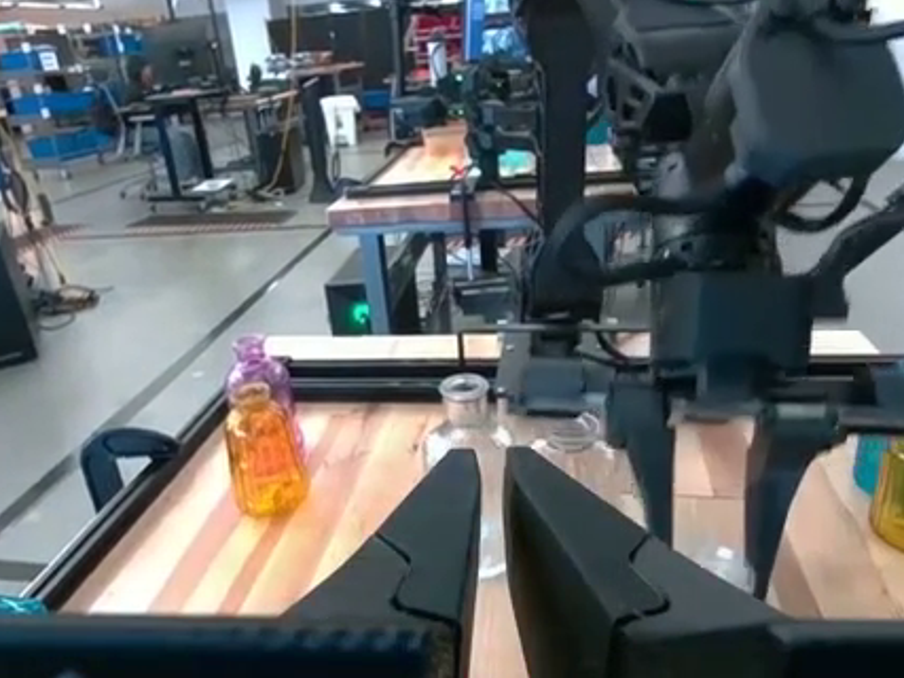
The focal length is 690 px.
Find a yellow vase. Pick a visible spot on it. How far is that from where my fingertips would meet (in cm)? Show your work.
Where the fingertips would meet: pixel (498, 482), depth ≈ 11.0 cm
Yellow vase: pixel (267, 469), depth ≈ 58.8 cm
Forward = object depth - fingertip depth = 58.8 - 11.0 = 47.8 cm
Right of the fingertips ≈ -15.3 cm
Down from the fingertips ≈ 7.3 cm
Distance = √(forward² + right² + down²) = √(47.8² + (-15.3)² + 7.3²) = 50.7 cm
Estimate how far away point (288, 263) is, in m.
4.68
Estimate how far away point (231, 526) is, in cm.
59.7
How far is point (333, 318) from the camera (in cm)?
248.8
